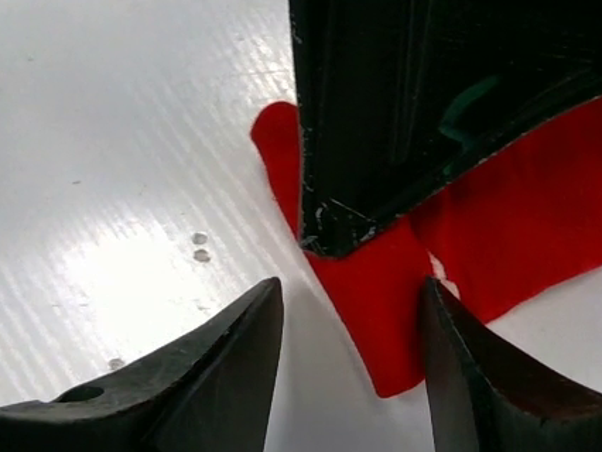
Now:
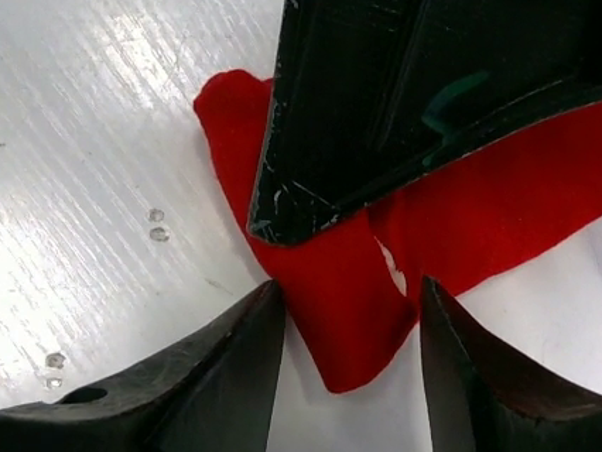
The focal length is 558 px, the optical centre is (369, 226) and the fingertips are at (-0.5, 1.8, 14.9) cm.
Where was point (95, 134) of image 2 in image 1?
[150, 170]
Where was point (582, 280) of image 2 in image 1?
out of view
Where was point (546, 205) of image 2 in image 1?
out of view
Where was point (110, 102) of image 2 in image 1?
[167, 141]
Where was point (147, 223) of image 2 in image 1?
[191, 246]
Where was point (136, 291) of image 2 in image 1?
[181, 306]
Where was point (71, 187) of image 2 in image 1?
[128, 216]
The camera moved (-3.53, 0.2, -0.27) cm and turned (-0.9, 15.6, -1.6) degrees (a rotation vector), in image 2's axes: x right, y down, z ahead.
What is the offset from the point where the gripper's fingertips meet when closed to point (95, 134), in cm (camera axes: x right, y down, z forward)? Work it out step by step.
Same point in image 1: (150, 170)
Lens distortion: small
Without the rotation = (150, 170) rotated by (0.9, -15.6, 1.6) degrees = (-50, 142)
Shift in x = -50 − 95 = -145 px
Pixels from centre = -50 − 369 = -419 px
Depth = (focal length × move right − pixels from centre × move ahead) ÷ shift = (558 × (-3.53) − (-419) × (-0.27)) ÷ (-145) = (-1969.74 − 113.13) ÷ (-145) = -2082.87 ÷ (-145) = 14.4 cm
Right of the camera = (x − centre x) × depth ÷ focal length = (95 − 369) × 14.4 ÷ 558 = -7.1 cm
Down from the camera = (y − centre y) × depth ÷ focal length = (134 − 226) × 14.4 ÷ 558 = -2.4 cm
From the fingertips = (right, down, depth) − fingertips = (-7.1, -2.4, 14.4) − (-0.5, 1.8, 14.9) = (-6.6, -4.2, -0.5) cm
Between the fingers? no
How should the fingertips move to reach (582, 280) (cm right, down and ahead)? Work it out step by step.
Same point in image 1: out of view, so can't triangulate
Depth by eye ≈ 18.6 cm
Right of the camera = (x − centre x) × depth ÷ focal length = (582 − 369) × 18.6 ÷ 558 = 7.1 cm
Down from the camera = (y − centre y) × depth ÷ focal length = (280 − 226) × 18.6 ÷ 558 = 1.8 cm
From the fingertips = (right, down, depth) − fingertips = (7.1, 1.8, 18.6) − (-0.5, 1.8, 14.9) = (7.6, 0.0, 3.7) cm
Between the fingers? no
